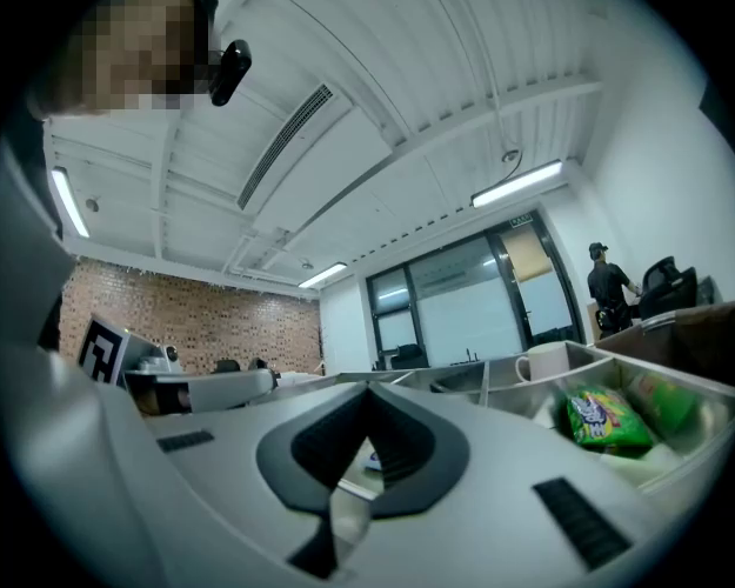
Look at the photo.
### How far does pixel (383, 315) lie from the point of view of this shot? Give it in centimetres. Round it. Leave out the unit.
339

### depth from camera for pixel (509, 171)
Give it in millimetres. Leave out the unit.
1693

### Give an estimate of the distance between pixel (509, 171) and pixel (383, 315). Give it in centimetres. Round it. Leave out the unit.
312

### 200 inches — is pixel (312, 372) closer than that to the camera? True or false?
true

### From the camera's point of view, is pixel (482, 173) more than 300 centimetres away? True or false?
false

